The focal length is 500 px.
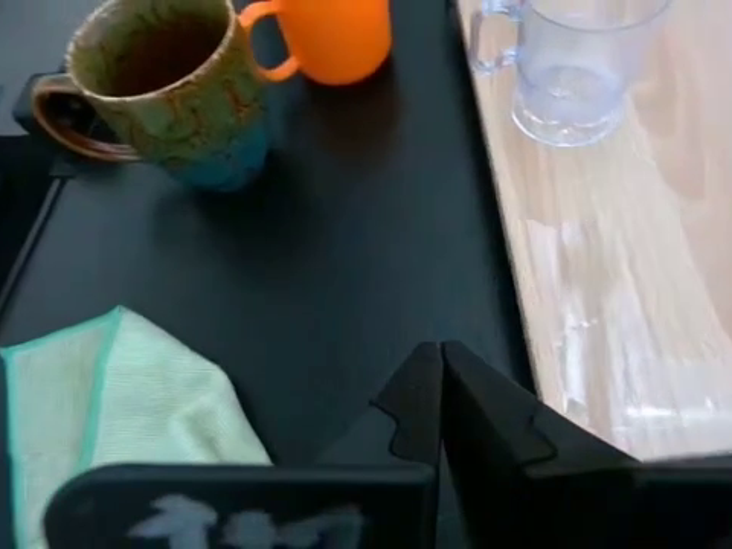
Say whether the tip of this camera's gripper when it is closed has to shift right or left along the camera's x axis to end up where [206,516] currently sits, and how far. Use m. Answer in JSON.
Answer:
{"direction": "left", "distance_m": 0.028}

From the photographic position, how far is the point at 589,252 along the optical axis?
0.870 ft

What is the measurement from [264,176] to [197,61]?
0.288 feet

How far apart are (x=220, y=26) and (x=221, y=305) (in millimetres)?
177

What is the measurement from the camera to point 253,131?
0.324 meters

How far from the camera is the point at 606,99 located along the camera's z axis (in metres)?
0.275

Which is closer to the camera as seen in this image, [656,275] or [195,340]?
[656,275]

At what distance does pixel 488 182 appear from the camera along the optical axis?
1.111ft

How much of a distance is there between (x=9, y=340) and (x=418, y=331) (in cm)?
27.8

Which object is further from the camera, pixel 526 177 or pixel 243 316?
pixel 243 316

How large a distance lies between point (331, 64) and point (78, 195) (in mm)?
223

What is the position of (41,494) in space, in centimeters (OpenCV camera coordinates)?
(-18.2, 12.4, 28.4)

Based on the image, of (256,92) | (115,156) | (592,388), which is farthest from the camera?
(115,156)

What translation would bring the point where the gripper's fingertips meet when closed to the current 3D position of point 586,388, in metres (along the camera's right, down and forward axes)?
(0.092, 0.037, 0.127)

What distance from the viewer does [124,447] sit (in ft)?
0.912

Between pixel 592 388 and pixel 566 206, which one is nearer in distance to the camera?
pixel 592 388

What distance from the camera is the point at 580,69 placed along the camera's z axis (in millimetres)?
253

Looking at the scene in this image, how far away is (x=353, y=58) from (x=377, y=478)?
382mm

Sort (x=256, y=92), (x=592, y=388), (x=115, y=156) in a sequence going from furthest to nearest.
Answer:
1. (x=115, y=156)
2. (x=256, y=92)
3. (x=592, y=388)

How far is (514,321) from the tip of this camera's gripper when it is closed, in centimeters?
19.8

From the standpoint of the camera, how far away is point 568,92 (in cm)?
26.9

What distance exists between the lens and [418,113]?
14.77 inches

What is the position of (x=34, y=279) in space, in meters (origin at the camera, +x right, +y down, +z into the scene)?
(-0.239, 0.004, 0.364)

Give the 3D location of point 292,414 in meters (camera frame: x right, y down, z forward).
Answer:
(-0.043, 0.082, 0.292)

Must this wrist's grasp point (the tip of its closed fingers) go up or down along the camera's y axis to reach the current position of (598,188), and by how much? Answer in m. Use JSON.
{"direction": "up", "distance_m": 0.069}

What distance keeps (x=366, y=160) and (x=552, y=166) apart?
0.441 feet

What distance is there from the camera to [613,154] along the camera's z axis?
0.944 ft
